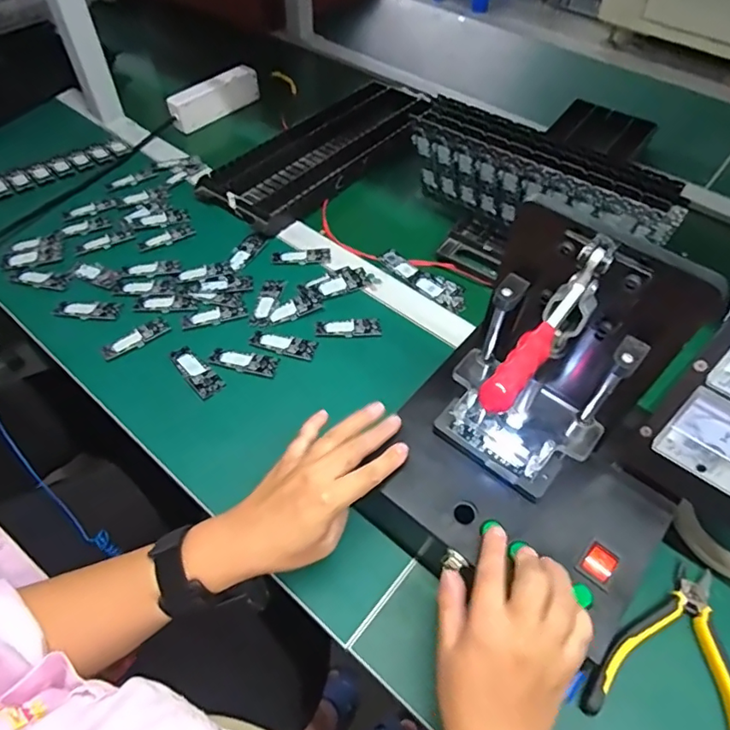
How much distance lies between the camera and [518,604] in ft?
1.09

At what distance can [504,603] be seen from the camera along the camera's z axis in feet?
1.10

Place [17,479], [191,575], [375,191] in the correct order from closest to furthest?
[191,575] < [17,479] < [375,191]

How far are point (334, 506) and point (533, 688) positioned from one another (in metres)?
0.16

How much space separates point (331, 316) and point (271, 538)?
0.30m

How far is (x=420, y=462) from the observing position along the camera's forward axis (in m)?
0.43

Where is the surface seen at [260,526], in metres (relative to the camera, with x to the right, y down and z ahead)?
(-0.076, 0.117, 0.382)

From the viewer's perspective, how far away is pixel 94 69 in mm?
864

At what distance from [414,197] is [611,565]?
2.123 feet

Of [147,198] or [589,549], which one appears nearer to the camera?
[589,549]

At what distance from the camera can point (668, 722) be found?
1.267 ft

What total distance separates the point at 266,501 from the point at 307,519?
39 millimetres

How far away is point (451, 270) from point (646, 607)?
1.398 feet

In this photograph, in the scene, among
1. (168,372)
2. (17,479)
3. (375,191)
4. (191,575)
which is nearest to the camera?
(191,575)

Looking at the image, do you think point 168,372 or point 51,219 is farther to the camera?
point 51,219

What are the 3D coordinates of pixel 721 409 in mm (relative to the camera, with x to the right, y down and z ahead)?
(236, 29, 350)

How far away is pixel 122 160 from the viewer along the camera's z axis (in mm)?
822

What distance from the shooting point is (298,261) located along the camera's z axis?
67.2 centimetres

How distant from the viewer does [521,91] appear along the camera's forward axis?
3.891 ft

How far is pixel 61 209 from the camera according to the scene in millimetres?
734

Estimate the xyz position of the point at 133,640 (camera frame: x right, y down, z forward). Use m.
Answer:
(-0.167, 0.198, 0.382)

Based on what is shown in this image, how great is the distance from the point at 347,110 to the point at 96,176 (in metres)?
0.41

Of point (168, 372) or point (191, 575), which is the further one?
point (168, 372)
